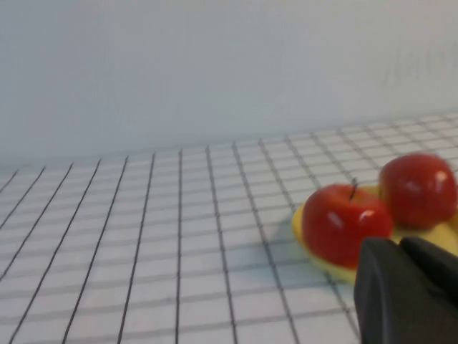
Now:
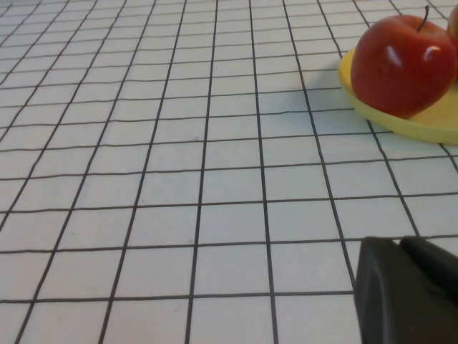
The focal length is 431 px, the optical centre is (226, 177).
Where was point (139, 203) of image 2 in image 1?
out of view
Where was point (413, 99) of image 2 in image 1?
[357, 253]
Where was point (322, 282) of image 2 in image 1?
out of view
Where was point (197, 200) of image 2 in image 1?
out of view
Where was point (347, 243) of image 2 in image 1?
out of view
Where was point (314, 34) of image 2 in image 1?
[268, 190]
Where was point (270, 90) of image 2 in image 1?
[233, 245]
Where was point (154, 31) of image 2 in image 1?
[125, 195]
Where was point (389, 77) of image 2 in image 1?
[334, 236]
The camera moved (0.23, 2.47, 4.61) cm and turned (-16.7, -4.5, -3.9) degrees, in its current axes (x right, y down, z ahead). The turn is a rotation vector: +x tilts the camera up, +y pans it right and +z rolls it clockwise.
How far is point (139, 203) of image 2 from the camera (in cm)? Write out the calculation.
In image 1: out of view, so can't triangulate
Depth ≈ 32.3 cm
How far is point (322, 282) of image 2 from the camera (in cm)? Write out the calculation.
In image 1: out of view, so can't triangulate
Depth ≈ 26.0 cm
